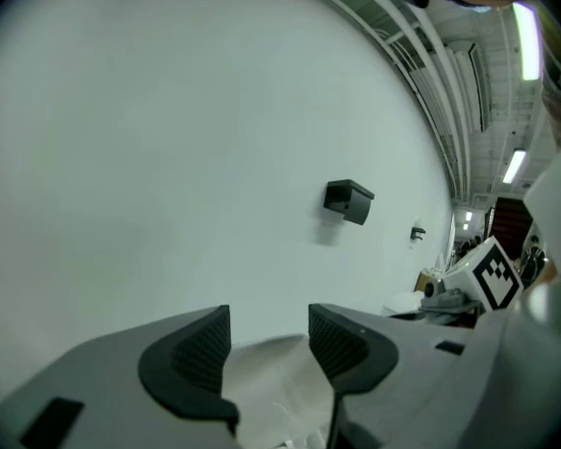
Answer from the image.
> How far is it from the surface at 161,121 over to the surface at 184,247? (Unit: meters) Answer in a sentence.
Measured point to point, the surface at 161,121 and the surface at 184,247 are 0.355m apart.
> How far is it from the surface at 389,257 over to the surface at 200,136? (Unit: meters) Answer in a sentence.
Measured point to point, the surface at 389,257 and the surface at 200,136 are 1.239m apart.
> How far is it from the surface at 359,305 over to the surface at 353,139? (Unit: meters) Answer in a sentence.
Measured point to point, the surface at 359,305 and the surface at 353,139 are 0.944m apart.
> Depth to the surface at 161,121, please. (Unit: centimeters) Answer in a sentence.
Looking through the camera, the surface at 161,121 is about 30.3cm away.
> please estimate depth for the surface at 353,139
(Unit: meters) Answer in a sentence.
The surface at 353,139 appears at a camera distance of 0.638m.
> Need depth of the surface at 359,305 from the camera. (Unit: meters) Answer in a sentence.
The surface at 359,305 is at a depth of 0.844m.
